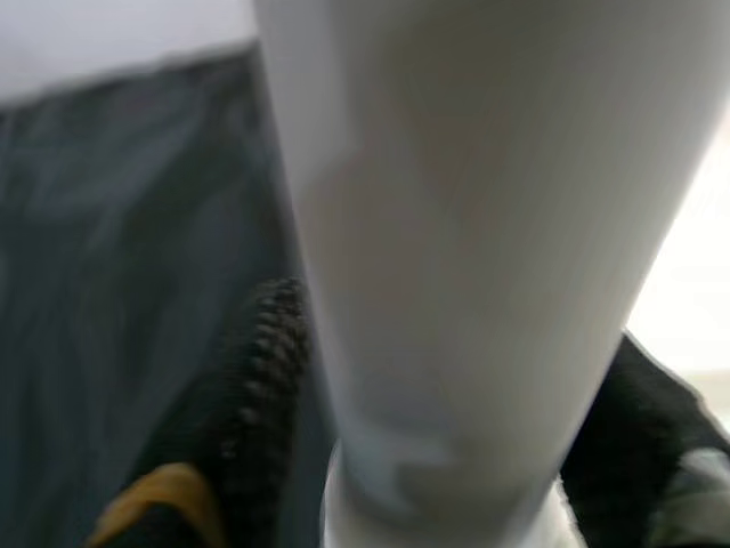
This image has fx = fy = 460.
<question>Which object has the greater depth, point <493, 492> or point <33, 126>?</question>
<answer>Point <33, 126>.</answer>
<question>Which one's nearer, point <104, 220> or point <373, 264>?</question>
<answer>Point <373, 264>.</answer>
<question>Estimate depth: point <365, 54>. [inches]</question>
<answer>1.6 inches.</answer>
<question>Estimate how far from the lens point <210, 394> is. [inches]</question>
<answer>2.4 inches.</answer>
